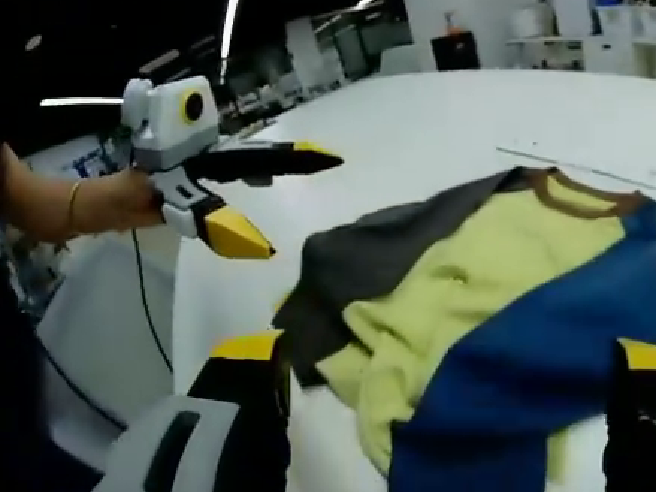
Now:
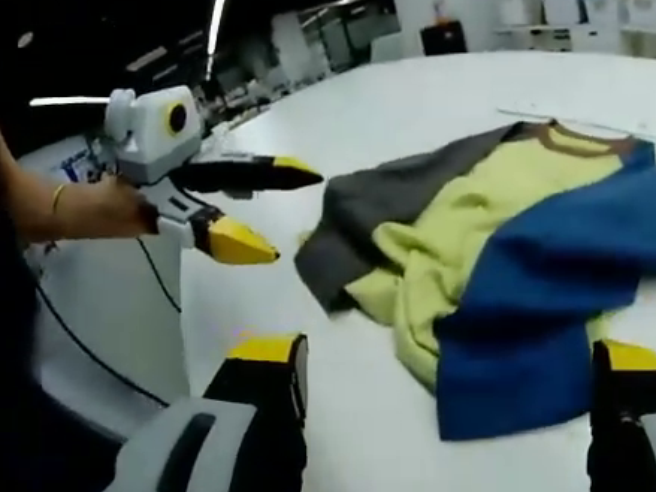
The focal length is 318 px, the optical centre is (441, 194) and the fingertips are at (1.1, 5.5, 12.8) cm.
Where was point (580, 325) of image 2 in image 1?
[542, 441]
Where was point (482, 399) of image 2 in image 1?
out of view
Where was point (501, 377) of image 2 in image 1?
[455, 488]
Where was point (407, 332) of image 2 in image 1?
[366, 426]
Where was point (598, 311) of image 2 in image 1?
[564, 425]
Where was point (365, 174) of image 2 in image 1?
[345, 230]
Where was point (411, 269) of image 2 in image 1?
[377, 357]
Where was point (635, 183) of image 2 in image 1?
[635, 266]
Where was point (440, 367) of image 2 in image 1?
[391, 474]
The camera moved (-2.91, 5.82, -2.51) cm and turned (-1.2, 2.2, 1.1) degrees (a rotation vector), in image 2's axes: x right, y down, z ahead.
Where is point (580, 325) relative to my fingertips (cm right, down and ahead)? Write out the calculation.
Match in image 1: (542, 441)
Lens distortion: too large to triangulate
Depth ~ 16.5 cm
Right of the camera ~ 8.3 cm
Down from the camera ~ 7.8 cm
Offset = (right, down, depth) - fingertips = (8.3, 7.8, 16.5) - (1.1, 5.5, 12.8) = (7.2, 2.3, 3.7) cm
Between the fingers? no
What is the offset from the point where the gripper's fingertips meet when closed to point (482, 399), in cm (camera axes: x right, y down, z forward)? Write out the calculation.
Match in image 1: out of view, so can't triangulate
Depth ~ 14.0 cm
Right of the camera ~ 2.1 cm
Down from the camera ~ 10.7 cm
Offset = (right, down, depth) - fingertips = (2.1, 10.7, 14.0) - (1.1, 5.5, 12.8) = (1.0, 5.2, 1.2) cm
Between the fingers? no
